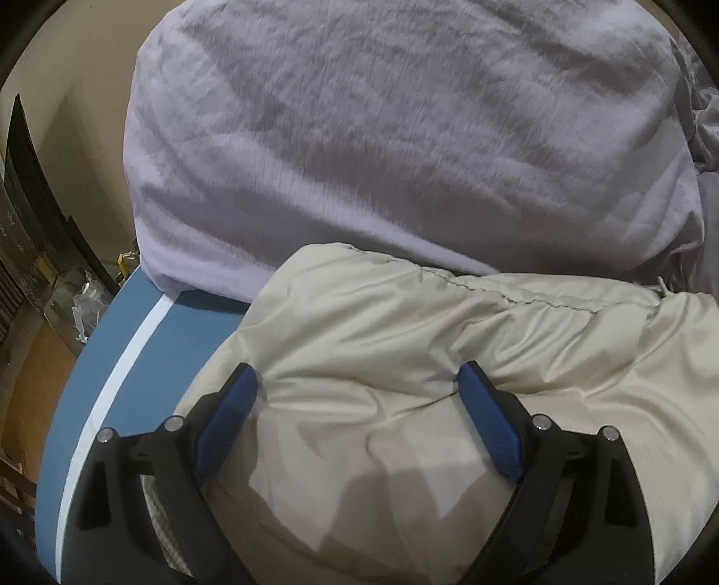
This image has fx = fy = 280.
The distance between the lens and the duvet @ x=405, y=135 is 12 centimeters.
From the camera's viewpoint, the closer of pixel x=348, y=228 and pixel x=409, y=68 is pixel x=409, y=68.
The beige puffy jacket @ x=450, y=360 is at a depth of 11 centimeters.
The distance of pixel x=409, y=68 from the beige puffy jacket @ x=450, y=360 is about 14 centimeters.
